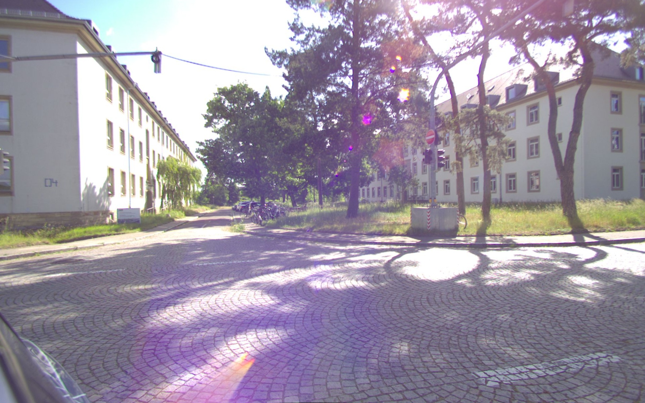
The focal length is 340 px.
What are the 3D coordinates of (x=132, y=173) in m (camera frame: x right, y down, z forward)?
(-17.20, -2.48, 31.21)

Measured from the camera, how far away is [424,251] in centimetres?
982

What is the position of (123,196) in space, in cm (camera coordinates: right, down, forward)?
(-1659, -35, 2868)

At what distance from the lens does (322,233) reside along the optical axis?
15.0m

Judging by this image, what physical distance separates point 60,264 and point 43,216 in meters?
14.5

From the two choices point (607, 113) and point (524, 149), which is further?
point (524, 149)

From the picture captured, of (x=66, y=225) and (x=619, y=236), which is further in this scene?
(x=66, y=225)

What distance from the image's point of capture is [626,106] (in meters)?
31.8

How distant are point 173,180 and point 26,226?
20.0 m

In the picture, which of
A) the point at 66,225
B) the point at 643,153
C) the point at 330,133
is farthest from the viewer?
the point at 643,153

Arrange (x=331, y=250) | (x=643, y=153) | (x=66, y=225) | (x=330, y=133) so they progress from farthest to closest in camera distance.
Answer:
1. (x=643, y=153)
2. (x=66, y=225)
3. (x=330, y=133)
4. (x=331, y=250)

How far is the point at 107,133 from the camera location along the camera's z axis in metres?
24.8

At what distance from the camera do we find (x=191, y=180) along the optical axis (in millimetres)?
39363

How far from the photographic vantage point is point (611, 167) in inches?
1228

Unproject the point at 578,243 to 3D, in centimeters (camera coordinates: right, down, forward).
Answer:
(855, 138, 1096)

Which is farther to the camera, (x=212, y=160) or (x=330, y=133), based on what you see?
(x=212, y=160)

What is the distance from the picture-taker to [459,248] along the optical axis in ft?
35.9

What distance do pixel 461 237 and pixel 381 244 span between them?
3111 mm

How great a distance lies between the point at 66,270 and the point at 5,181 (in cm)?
1742

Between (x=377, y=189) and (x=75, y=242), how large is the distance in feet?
208

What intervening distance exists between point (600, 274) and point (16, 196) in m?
26.4

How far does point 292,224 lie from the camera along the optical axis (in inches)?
740

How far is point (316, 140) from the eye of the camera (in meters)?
15.5
